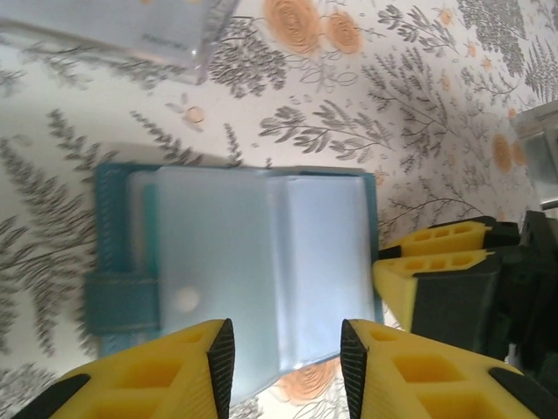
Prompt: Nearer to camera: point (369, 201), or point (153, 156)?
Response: Point (153, 156)

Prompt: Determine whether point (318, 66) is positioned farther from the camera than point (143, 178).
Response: Yes

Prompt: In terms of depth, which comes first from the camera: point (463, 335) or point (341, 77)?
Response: Point (463, 335)

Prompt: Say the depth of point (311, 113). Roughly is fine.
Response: 8 in

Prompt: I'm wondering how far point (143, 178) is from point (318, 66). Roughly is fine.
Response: 5 in

